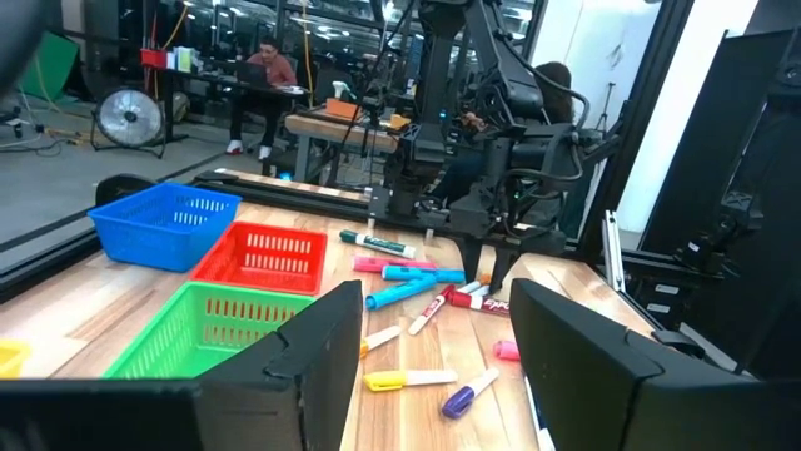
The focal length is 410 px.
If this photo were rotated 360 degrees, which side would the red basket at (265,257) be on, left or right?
left
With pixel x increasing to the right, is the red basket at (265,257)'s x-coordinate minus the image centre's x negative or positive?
negative
